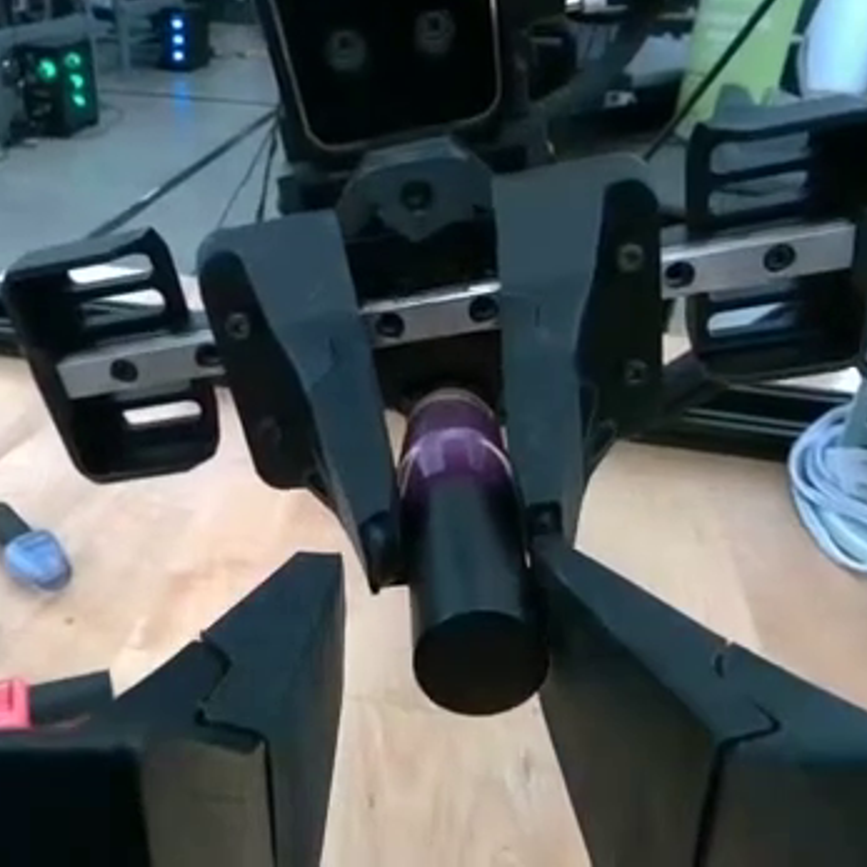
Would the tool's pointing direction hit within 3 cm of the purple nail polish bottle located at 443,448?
Yes.
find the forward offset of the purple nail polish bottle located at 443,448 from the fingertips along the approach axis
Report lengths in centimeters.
Roughly 1.8 cm.
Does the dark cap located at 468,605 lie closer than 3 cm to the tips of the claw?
Yes.
